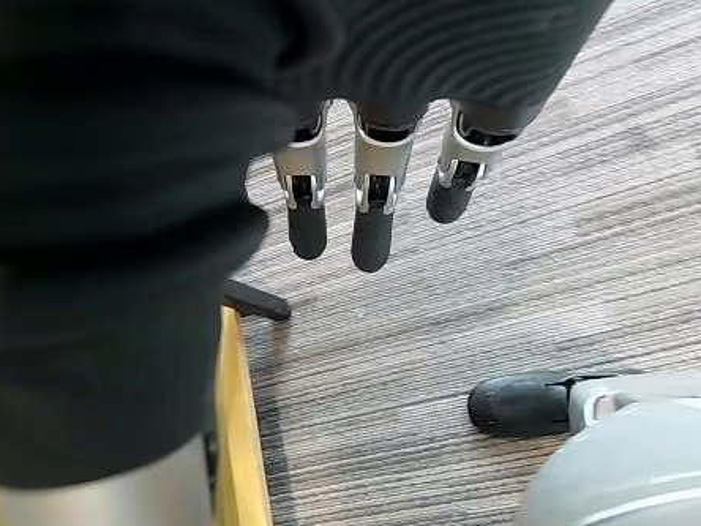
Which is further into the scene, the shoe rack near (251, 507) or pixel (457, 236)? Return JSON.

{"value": "pixel (457, 236)"}

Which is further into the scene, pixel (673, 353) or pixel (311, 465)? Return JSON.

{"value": "pixel (311, 465)"}

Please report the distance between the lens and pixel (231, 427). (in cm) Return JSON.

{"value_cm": 49.5}

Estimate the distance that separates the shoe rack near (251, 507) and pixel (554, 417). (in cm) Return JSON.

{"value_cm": 32.3}

